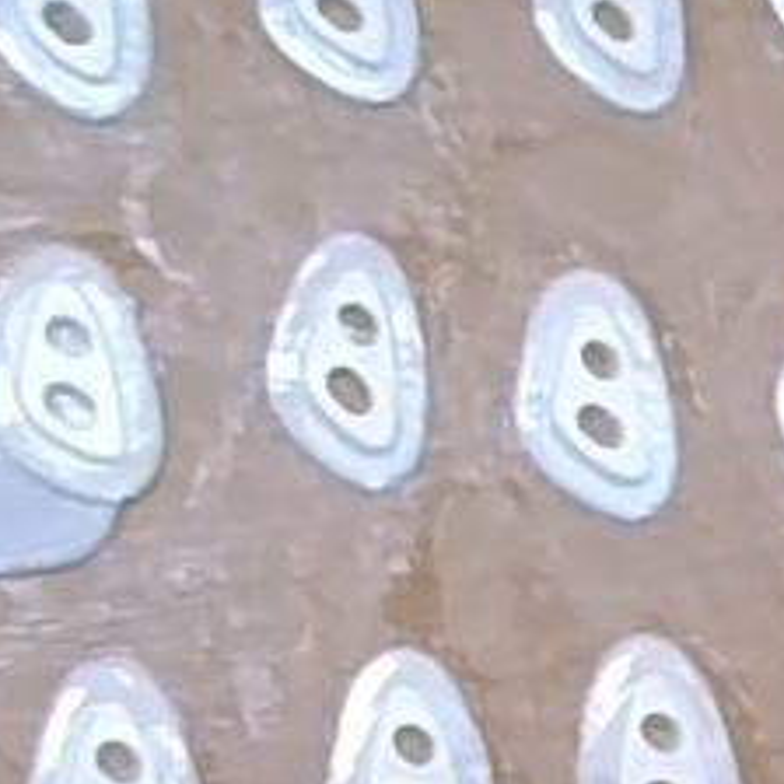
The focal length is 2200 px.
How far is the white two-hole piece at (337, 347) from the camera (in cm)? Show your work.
Edges: (356, 234), (356, 487)
Physical span ~ 2.7 cm
Span in pixels = 487 - 234 = 253 px
Distance from the camera = focal length * physical span / span in pixels = 2200 * 2.7 / 253 = 23.5 cm
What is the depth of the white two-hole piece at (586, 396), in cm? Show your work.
Edges: (581, 269), (623, 521)
Physical span ~ 2.7 cm
Span in pixels = sqrt((623 - 581)**2 + (521 - 269)**2) = 255 px
Distance from the camera = focal length * physical span / span in pixels = 2200 * 2.7 / 255 = 23.3 cm
